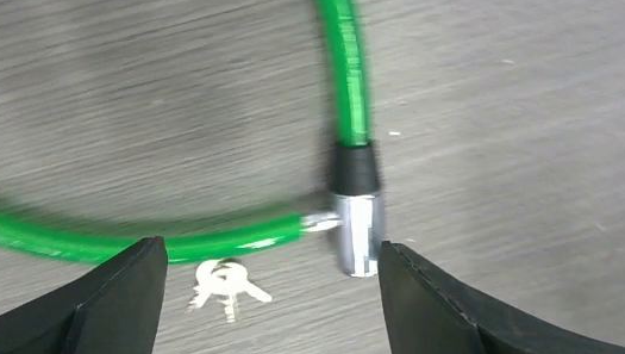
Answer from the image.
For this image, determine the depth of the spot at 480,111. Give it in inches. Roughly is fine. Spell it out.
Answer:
nine inches
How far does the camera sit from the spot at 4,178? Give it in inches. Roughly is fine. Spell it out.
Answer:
eight inches
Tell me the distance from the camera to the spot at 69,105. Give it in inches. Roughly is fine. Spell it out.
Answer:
seven inches
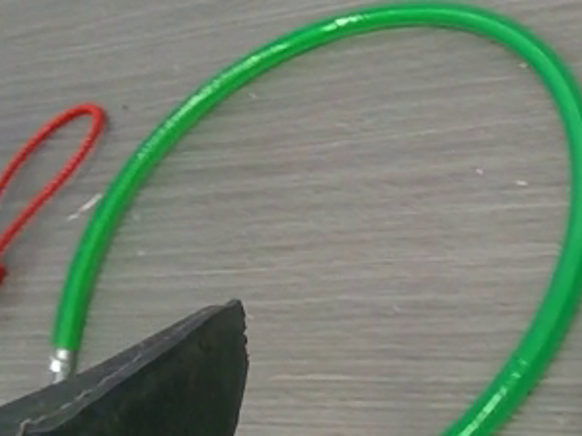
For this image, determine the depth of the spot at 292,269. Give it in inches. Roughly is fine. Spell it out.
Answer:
sixteen inches
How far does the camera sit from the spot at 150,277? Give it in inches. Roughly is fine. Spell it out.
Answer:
seventeen inches
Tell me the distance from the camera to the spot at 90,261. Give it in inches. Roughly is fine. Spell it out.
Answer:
eighteen inches
